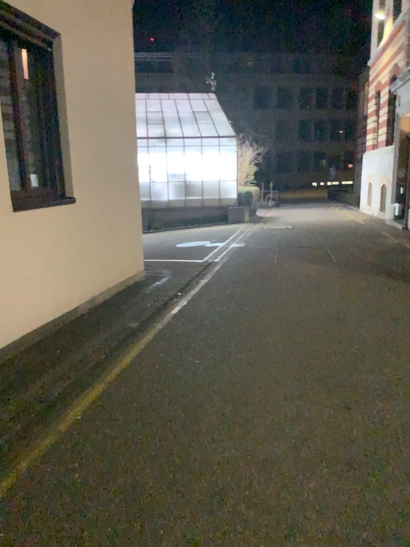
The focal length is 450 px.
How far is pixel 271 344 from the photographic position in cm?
425

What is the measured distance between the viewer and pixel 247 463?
244 cm

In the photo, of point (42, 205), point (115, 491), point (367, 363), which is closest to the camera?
point (115, 491)

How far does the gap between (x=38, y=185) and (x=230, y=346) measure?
2593 millimetres

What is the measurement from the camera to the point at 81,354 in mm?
4090

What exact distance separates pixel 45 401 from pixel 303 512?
6.55 feet

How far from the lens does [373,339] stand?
422 cm

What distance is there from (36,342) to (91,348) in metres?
0.55

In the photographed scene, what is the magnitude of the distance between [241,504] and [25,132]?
403 centimetres

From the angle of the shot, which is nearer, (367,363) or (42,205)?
(367,363)

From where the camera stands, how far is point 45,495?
2.27 metres

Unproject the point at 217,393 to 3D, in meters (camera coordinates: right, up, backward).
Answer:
(0.10, -0.91, -3.30)

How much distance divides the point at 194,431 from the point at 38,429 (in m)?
1.01

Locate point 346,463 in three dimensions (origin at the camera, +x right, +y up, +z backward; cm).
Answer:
(75, -104, -240)

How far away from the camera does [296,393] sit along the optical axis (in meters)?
3.23

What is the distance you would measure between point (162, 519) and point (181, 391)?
51.5 inches

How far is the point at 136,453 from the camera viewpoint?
2.60 meters

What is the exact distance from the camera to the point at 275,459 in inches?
97.1

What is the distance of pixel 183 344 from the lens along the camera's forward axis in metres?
4.33

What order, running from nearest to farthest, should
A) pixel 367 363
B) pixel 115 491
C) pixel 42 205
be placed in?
pixel 115 491 → pixel 367 363 → pixel 42 205

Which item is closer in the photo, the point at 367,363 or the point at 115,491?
the point at 115,491

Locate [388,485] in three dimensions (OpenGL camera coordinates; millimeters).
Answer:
(910, -1072, -2236)
